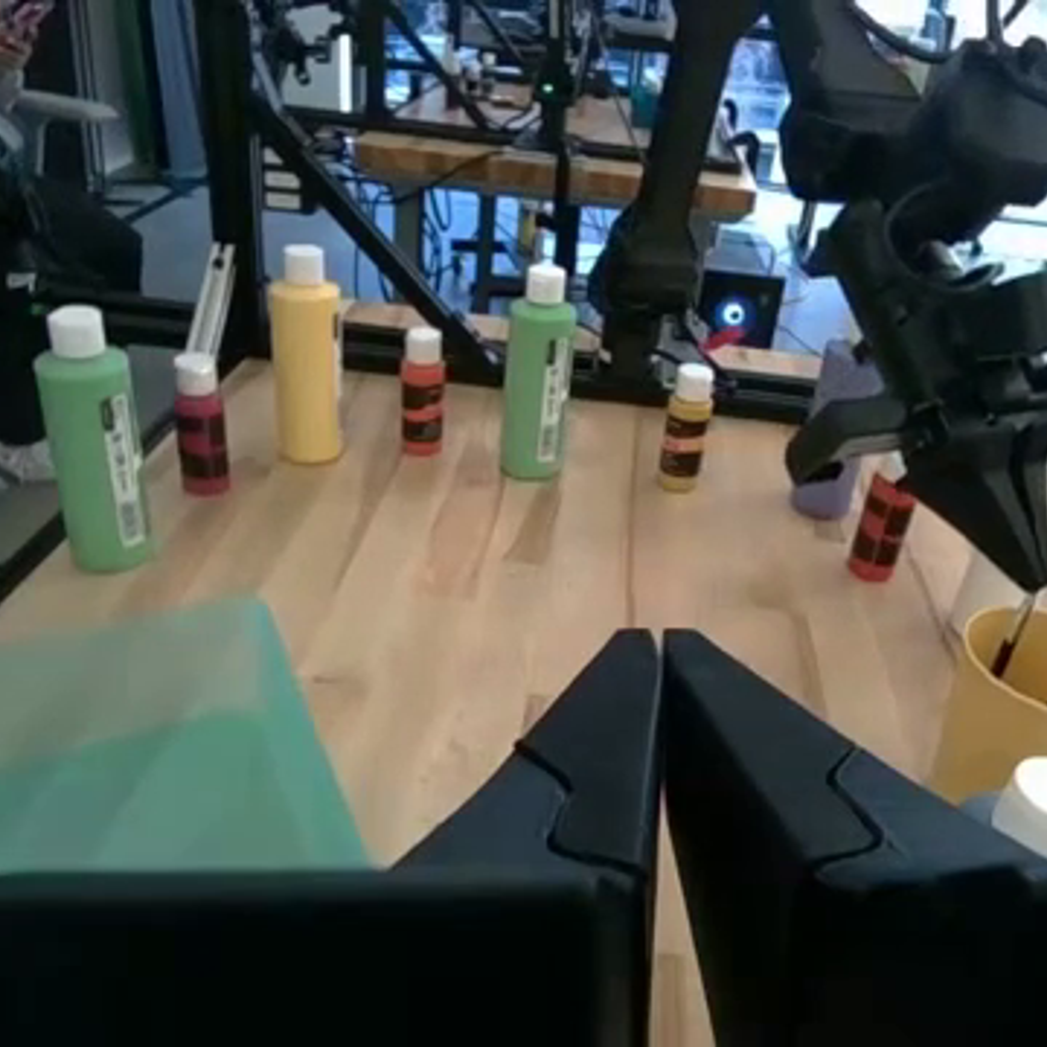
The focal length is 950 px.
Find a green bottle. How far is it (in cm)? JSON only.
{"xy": [85, 388], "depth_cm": 53.5}
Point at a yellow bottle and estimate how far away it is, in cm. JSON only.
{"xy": [306, 301], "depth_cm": 66.5}
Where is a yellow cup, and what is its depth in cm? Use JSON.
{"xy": [1004, 728], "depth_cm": 43.2}
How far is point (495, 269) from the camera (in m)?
3.188
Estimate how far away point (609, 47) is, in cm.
187.5
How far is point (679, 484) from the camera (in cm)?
75.6
